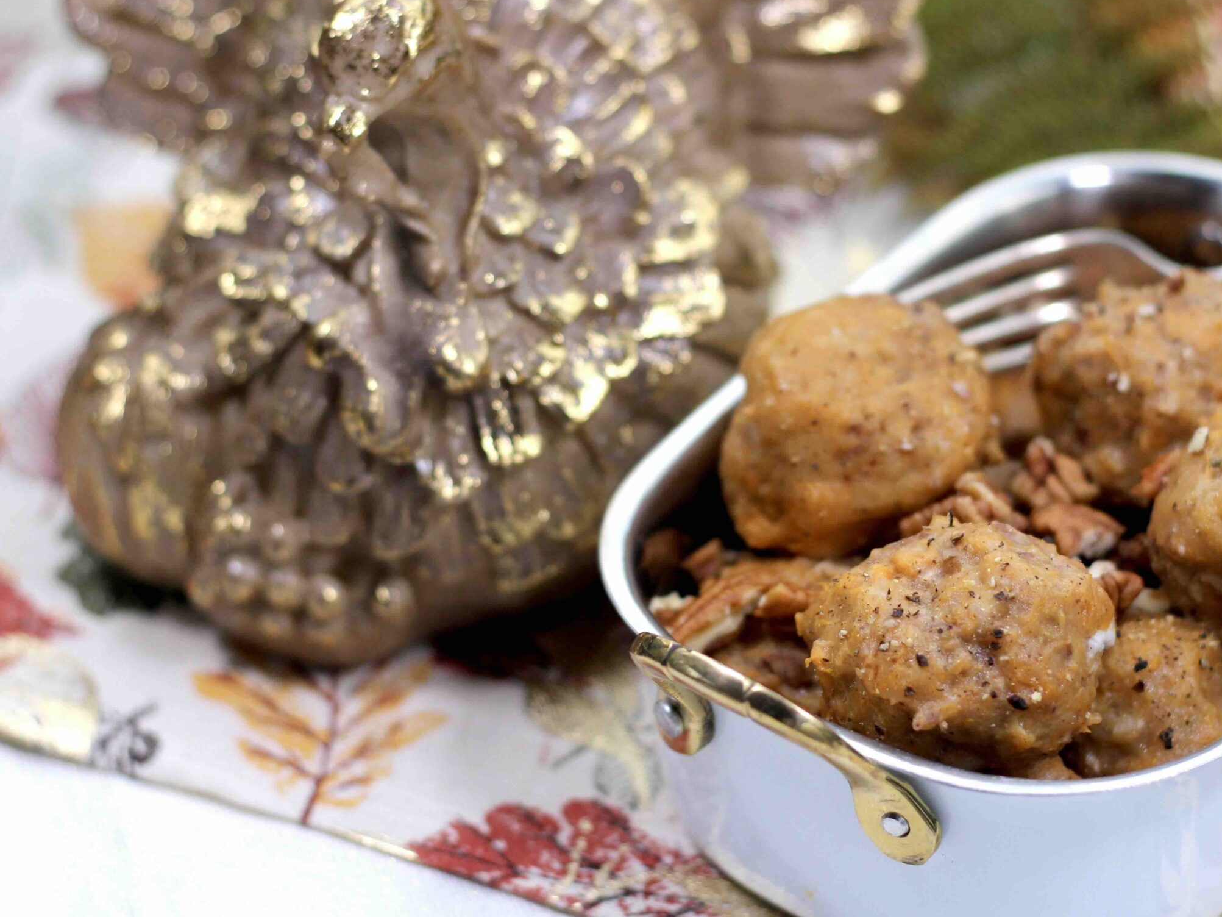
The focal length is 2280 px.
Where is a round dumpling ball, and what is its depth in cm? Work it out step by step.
Location: (963, 645)
Endpoints: (804, 636), (1107, 645)
Size in pixels = sqrt((1107 - 804)^2 + (645 - 636)^2) = 303 px
Real size: about 3.8 cm
Distance = focal length * real size / size in pixels = 2280 * 3.8 / 303 = 28.6 cm
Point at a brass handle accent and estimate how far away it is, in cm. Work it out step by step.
Location: (792, 722)
Endpoints: (629, 647), (941, 838)
Size in pixels = sqrt((941 - 629)^2 + (838 - 647)^2) = 366 px
Real size: about 4.6 cm
Distance = focal length * real size / size in pixels = 2280 * 4.6 / 366 = 28.7 cm
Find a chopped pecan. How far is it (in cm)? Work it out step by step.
Location: (746, 599)
Endpoints: (668, 630), (837, 563)
Size in pixels = sqrt((837 - 668)^2 + (630 - 563)^2) = 182 px
Real size: about 2.5 cm
Distance = focal length * real size / size in pixels = 2280 * 2.5 / 182 = 31.3 cm
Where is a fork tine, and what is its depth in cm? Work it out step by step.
Location: (991, 267)
Endpoints: (901, 298), (1082, 232)
Size in pixels = sqrt((1082 - 901)^2 + (298 - 232)^2) = 193 px
Real size: about 3.1 cm
Distance = focal length * real size / size in pixels = 2280 * 3.1 / 193 = 36.6 cm
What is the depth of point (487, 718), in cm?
35.5
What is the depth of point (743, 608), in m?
0.315
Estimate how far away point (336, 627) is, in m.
0.347
